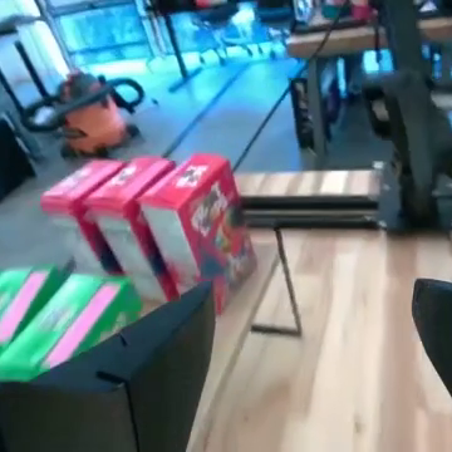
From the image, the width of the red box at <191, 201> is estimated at 3 inches.
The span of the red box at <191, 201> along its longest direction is 5 inches.
